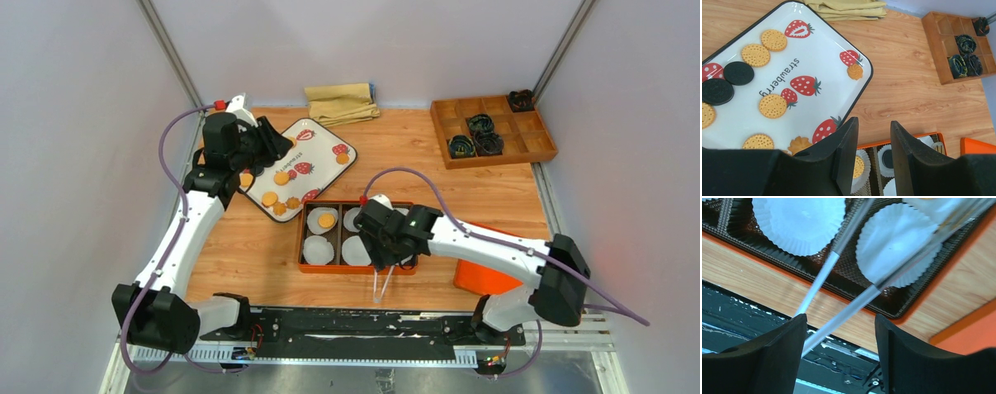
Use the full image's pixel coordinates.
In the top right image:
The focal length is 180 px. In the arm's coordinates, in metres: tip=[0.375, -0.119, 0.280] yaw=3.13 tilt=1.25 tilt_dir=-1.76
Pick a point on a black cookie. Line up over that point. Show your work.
Black cookie: at (887, 159)
Spot straight below the gripper: (814, 143)
Error right in the picture ≈ 0.178 m
Error up in the picture ≈ -0.028 m
Picture right, in the arm's axes = (cos(yaw), sin(yaw)) = (cos(3.13), sin(3.13)) = (-1.000, 0.012)
Picture up, in the arm's axes = (-sin(yaw), cos(yaw)) = (-0.012, -1.000)
Move = error right × picture right + error up × picture up = 0.178 × (-1.000, 0.012) + (-0.028) × (-0.012, -1.000) = (-0.178, 0.030) m
New position = tip + move = (0.375, -0.119) + (-0.178, 0.030) = (0.197, -0.089) m
Distance to move = √((-0.178)² + 0.030²) = 0.181 m
Lined up already (within 0.02 m)? 0.181 ≥ 0.02, so no
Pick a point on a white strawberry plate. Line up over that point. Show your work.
White strawberry plate: at (821, 53)
Spot straight below the gripper: (814, 143)
Error right in the picture ≈ -0.012 m, ignoring height (the point only appears right of the landing spot because of the viewpoint)
Error up in the picture ≈ 0.210 m
Picture right, in the arm's axes = (cos(yaw), sin(yaw)) = (cos(3.13), sin(3.13)) = (-1.000, 0.012)
Picture up, in the arm's axes = (-sin(yaw), cos(yaw)) = (-0.012, -1.000)
Move = error right × picture right + error up × picture up = -0.012 × (-1.000, 0.012) + 0.210 × (-0.012, -1.000) = (0.009, -0.210) m
New position = tip + move = (0.375, -0.119) + (0.009, -0.210) = (0.384, -0.329) m
Distance to move = √(0.009² + (-0.210)²) = 0.210 m
Lined up already (within 0.02 m)? 0.210 ≥ 0.02, so no
